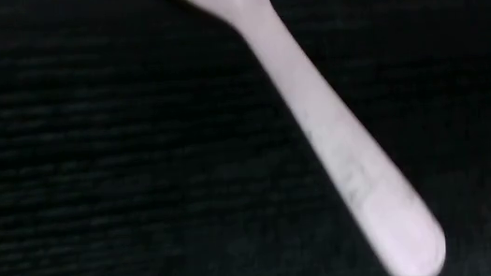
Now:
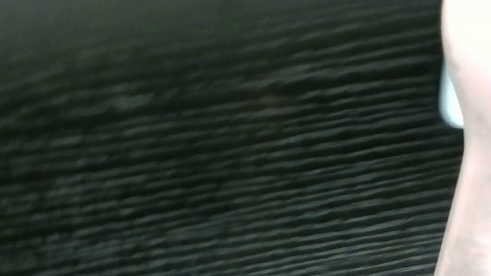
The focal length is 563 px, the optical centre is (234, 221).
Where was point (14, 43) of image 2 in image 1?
out of view
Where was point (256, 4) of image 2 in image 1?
out of view
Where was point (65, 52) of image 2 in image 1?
out of view
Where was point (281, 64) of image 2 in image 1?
out of view
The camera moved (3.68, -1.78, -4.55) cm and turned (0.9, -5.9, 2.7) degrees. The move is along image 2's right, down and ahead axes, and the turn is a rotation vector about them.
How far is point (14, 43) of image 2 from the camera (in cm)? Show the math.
In image 1: out of view, so can't triangulate
Depth ~ 21.5 cm
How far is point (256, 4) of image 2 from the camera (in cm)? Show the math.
In image 1: out of view, so can't triangulate
Depth ~ 22.9 cm
